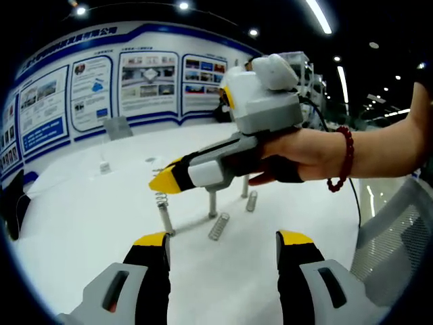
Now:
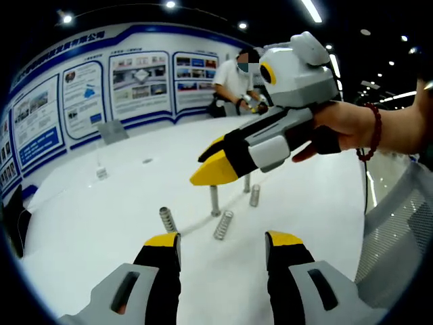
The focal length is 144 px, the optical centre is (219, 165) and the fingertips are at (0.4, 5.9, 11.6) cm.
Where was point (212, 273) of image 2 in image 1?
[205, 271]
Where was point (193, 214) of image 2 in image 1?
[191, 214]
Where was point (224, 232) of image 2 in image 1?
[219, 233]
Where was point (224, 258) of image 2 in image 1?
[220, 258]
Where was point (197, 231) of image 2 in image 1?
[193, 231]
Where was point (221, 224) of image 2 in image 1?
[217, 225]
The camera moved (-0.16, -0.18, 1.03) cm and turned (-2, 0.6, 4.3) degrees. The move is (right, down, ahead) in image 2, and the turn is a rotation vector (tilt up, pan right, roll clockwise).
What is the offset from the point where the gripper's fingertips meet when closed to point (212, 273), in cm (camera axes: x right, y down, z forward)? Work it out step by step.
Match in image 1: (205, 271)
Lens distortion: too large to triangulate
Depth by eye ≈ 14.0 cm
Right of the camera ≈ -0.9 cm
Down from the camera ≈ 13.2 cm
Offset = (right, down, depth) − fingertips = (-0.9, 13.2, 14.0) − (0.4, 5.9, 11.6) = (-1.3, 7.3, 2.4) cm
Between the fingers? no
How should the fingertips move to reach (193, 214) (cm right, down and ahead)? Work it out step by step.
Match in image 1: (191, 214)
Lens distortion: small
Without the rotation = (191, 214) rotated by (2, -0.6, -4.3) degrees = (193, 211)
Disparity in y = 211 − 214 = -3 px, too small to triangulate
Depth by eye ≈ 23.7 cm
Right of the camera ≈ -4.5 cm
Down from the camera ≈ 8.6 cm
Offset = (right, down, depth) − fingertips = (-4.5, 8.6, 23.7) − (0.4, 5.9, 11.6) = (-4.9, 2.7, 12.1) cm
Between the fingers? no
